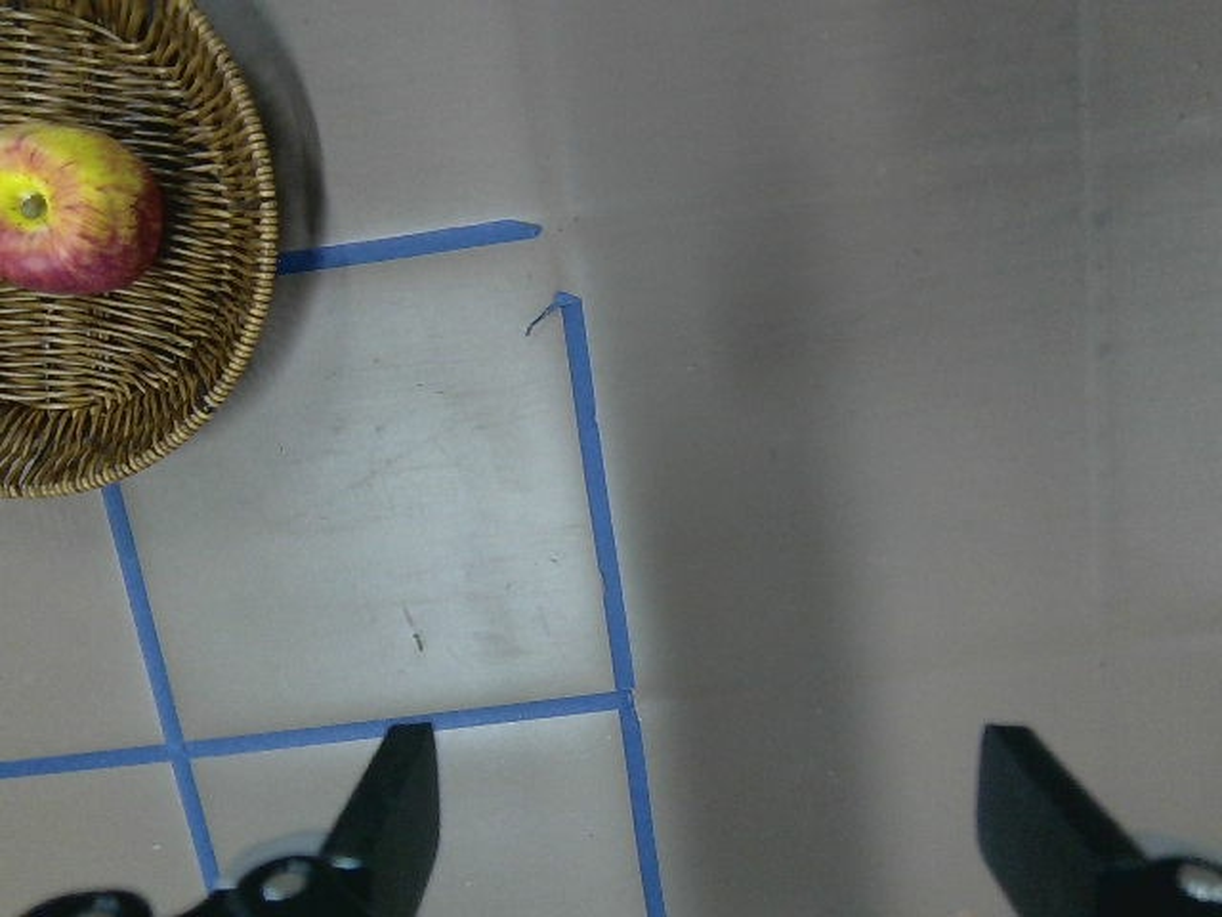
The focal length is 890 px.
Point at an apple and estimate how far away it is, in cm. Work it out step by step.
Pixel: (83, 218)
Edge pixels: (82, 127), (82, 293)
Size in the image = 293 - 127 = 166 px
Actual size ≈ 6.5 cm
Depth = focal length * actual size / size in the image = 890 * 6.5 / 166 = 34.8 cm
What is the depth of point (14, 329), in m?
0.41
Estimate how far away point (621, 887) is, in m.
0.47
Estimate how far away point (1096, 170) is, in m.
0.40
